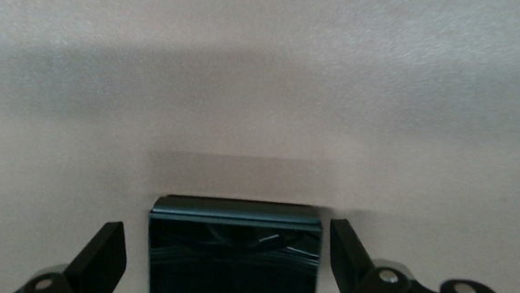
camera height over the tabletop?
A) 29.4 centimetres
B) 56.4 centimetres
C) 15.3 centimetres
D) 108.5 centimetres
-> C)
